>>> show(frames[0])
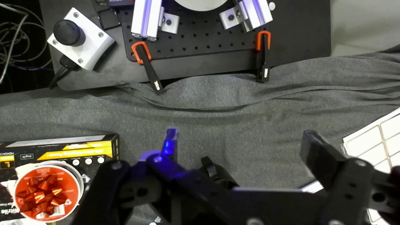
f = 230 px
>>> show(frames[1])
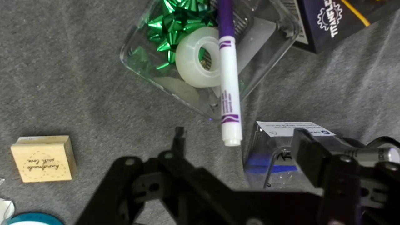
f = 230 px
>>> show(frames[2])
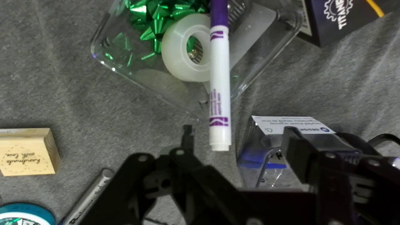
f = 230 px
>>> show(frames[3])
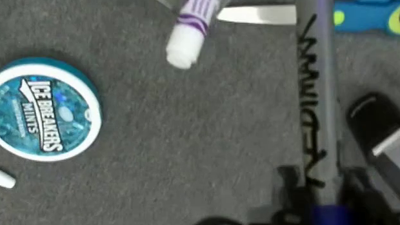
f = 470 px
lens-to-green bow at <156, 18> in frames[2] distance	18 centimetres
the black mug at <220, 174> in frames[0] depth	44 centimetres
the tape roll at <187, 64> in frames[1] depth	21 centimetres
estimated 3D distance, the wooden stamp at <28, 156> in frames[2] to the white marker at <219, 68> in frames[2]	22 centimetres
